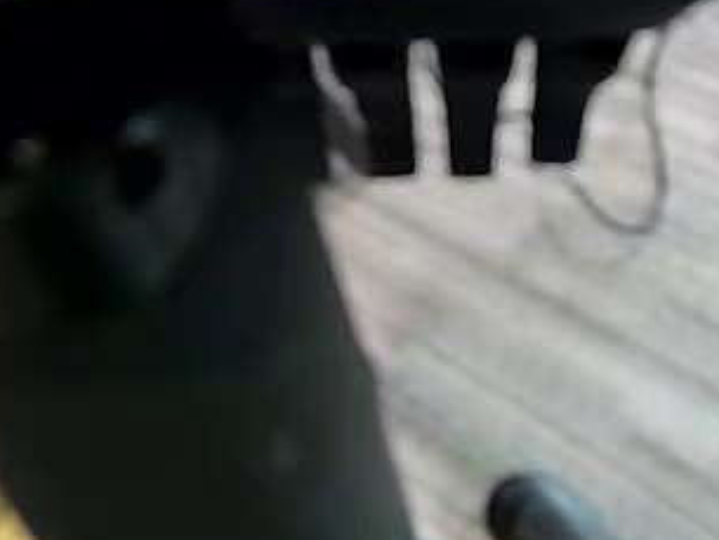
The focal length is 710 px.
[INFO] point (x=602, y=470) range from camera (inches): 21
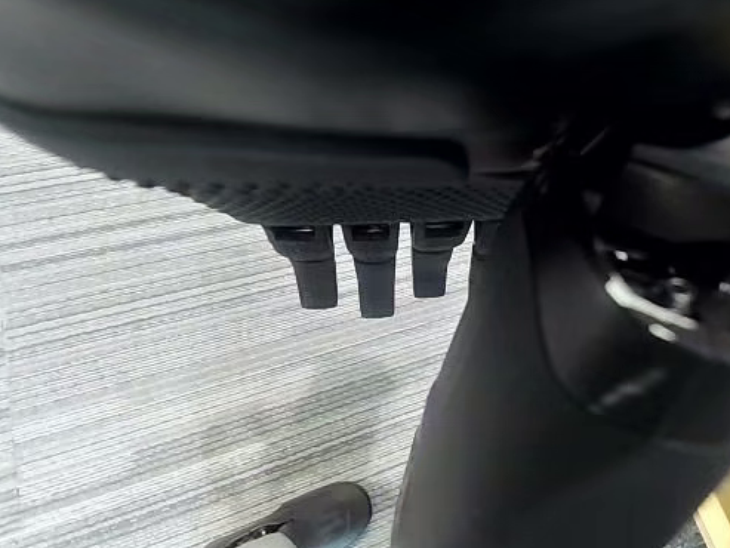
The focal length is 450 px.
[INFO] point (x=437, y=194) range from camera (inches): 3
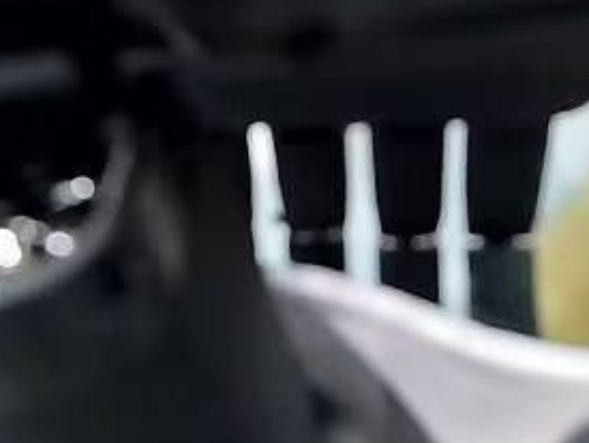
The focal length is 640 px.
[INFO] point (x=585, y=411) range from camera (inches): 4
